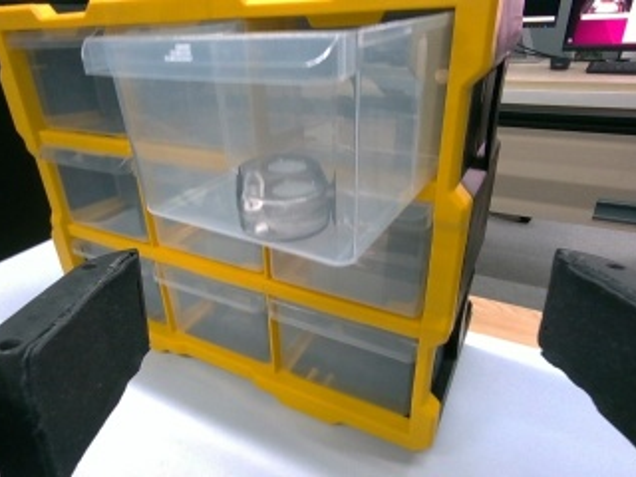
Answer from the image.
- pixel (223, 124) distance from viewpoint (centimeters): 16.4
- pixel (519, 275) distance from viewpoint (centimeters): 175.1
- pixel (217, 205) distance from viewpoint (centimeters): 18.3
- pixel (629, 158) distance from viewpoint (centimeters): 123.8
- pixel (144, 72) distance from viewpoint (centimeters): 16.1
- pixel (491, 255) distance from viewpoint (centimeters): 189.4
